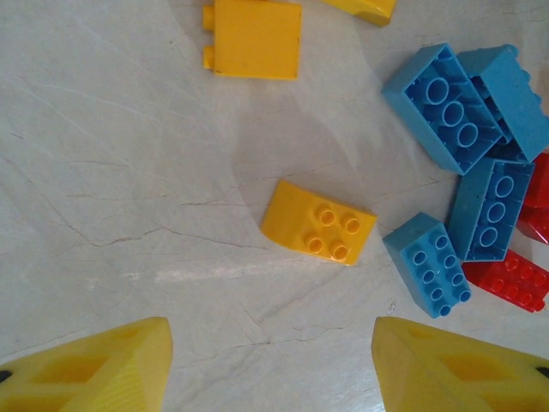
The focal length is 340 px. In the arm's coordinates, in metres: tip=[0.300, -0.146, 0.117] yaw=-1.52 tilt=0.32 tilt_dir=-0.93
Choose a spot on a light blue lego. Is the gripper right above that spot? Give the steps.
Light blue lego: at (420, 248)
Spot straight below the gripper: (223, 223)
Error right in the image ≈ 0.111 m
Error up in the image ≈ -0.019 m
Image right, in the arm's axes = (cos(yaw), sin(yaw)) = (cos(-1.52), sin(-1.52)) = (0.051, -0.999)
Image up, in the arm's axes = (-sin(yaw), cos(yaw)) = (0.999, 0.051)
Move = error right * image right + error up * image up = 0.111 * (0.051, -0.999) + (-0.019) * (0.999, 0.051) = (-0.013, -0.112) m
New position = tip + move = (0.300, -0.146) + (-0.013, -0.112) = (0.287, -0.258) m
Length of the move = sqrt((-0.013)^2 + (-0.112)^2) = 0.113 m
Lined up (within 0.02 m)? 0.113 >= 0.02, so no
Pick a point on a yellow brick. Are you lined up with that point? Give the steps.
Yellow brick: at (256, 33)
Spot straight below the gripper: (223, 223)
Error right in the image ≈ 0.016 m
Error up in the image ≈ 0.091 m
Image right, in the arm's axes = (cos(yaw), sin(yaw)) = (cos(-1.52), sin(-1.52)) = (0.051, -0.999)
Image up, in the arm's axes = (-sin(yaw), cos(yaw)) = (0.999, 0.051)
Move = error right * image right + error up * image up = 0.016 * (0.051, -0.999) + 0.091 * (0.999, 0.051) = (0.092, -0.011) m
New position = tip + move = (0.300, -0.146) + (0.092, -0.011) = (0.392, -0.157) m
Length of the move = sqrt(0.092^2 + (-0.011)^2) = 0.093 m
Lined up (within 0.02 m)? 0.093 >= 0.02, so no
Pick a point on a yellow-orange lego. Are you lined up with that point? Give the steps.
Yellow-orange lego: at (305, 222)
Spot straight below the gripper: (223, 223)
Error right in the image ≈ 0.040 m
Error up in the image ≈ 0.003 m
Image right, in the arm's axes = (cos(yaw), sin(yaw)) = (cos(-1.52), sin(-1.52)) = (0.051, -0.999)
Image up, in the arm's axes = (-sin(yaw), cos(yaw)) = (0.999, 0.051)
Move = error right * image right + error up * image up = 0.040 * (0.051, -0.999) + 0.003 * (0.999, 0.051) = (0.005, -0.040) m
New position = tip + move = (0.300, -0.146) + (0.005, -0.040) = (0.305, -0.186) m
Length of the move = sqrt(0.005^2 + (-0.040)^2) = 0.040 m
Lined up (within 0.02 m)? 0.040 >= 0.02, so no
